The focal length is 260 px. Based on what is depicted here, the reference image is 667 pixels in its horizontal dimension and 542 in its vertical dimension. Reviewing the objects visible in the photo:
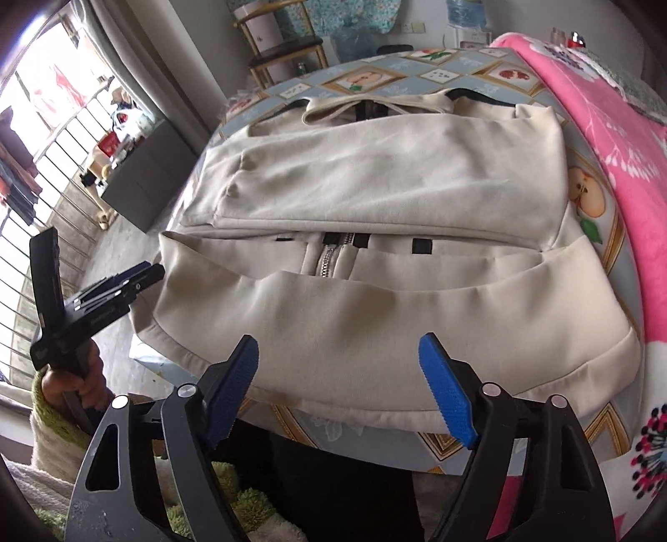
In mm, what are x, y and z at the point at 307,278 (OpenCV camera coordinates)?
(-21, 2, 170)

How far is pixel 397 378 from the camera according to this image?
0.448ft

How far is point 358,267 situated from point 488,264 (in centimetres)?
9.7

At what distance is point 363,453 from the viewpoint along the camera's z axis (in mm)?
135

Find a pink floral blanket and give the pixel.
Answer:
(605, 125)

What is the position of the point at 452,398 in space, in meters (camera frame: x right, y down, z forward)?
(0.038, 0.042, 0.074)

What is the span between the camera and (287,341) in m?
0.151

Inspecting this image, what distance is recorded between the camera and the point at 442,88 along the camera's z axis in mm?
286

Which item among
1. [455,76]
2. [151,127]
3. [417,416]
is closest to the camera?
[417,416]

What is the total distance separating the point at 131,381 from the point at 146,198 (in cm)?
92.8

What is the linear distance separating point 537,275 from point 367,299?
0.120 m

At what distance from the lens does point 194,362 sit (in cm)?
16.7

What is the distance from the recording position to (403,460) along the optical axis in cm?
12.7

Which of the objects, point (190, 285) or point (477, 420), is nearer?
point (477, 420)

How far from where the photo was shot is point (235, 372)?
0.083m

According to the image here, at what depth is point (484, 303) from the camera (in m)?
0.148

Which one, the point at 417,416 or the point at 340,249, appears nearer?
the point at 417,416

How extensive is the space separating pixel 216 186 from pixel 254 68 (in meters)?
1.066
